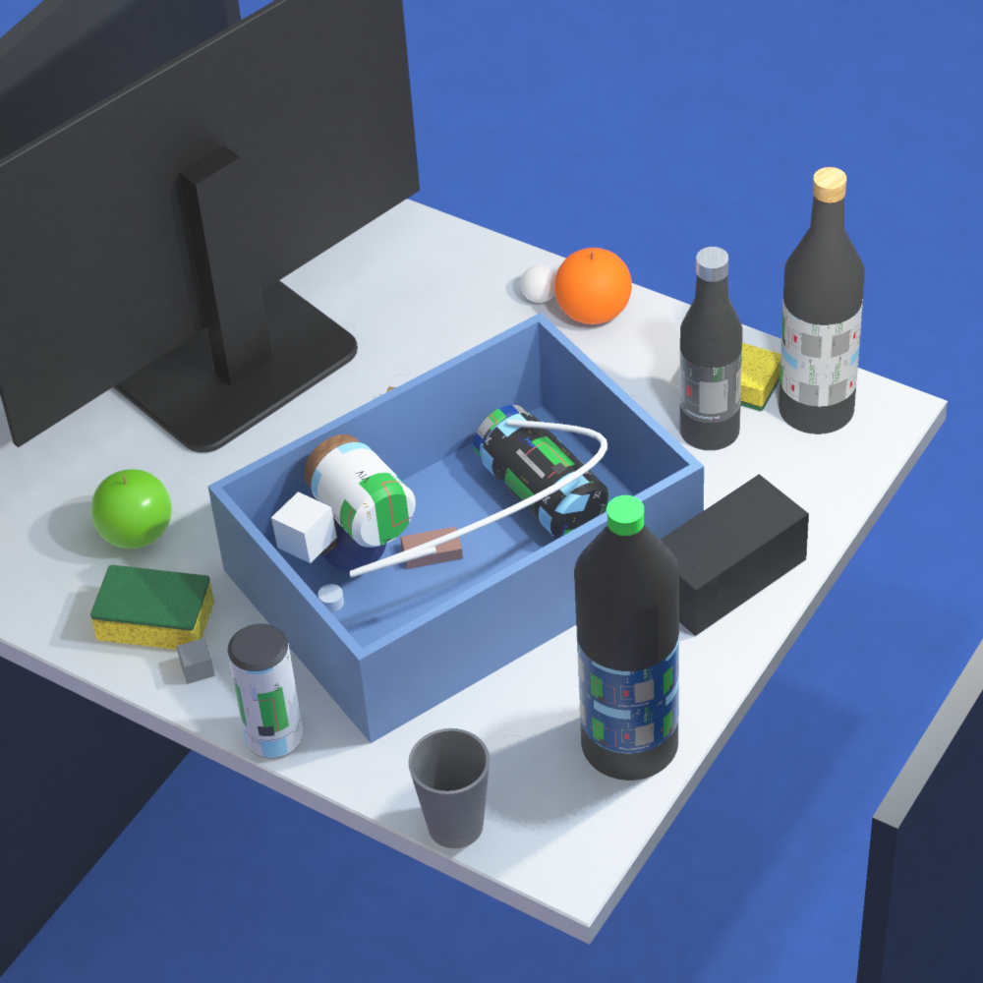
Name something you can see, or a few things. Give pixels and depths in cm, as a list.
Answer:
- sponge (151, 607): 244.4 cm
- jar (359, 491): 239.5 cm

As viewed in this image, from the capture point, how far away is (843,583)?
137.96 inches

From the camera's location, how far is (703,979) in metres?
3.102

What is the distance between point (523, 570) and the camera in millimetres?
2348

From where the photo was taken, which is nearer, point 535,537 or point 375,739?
point 375,739

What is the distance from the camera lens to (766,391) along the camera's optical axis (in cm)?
261.8

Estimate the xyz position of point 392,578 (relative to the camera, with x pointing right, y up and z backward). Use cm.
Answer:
(-9.4, -8.3, -249.9)

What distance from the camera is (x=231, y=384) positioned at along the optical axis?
2.676 metres

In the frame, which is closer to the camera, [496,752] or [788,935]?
[496,752]

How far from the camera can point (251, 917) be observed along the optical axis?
3.193m

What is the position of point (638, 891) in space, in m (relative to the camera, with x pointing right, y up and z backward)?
(0.179, -0.487, -3.190)

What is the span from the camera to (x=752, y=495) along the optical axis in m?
2.461

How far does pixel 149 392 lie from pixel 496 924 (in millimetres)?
871

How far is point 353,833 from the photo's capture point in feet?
10.728

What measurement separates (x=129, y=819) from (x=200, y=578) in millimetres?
909

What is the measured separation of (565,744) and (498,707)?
0.075 metres

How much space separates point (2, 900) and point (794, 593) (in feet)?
3.715

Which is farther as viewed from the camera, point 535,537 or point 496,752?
point 535,537
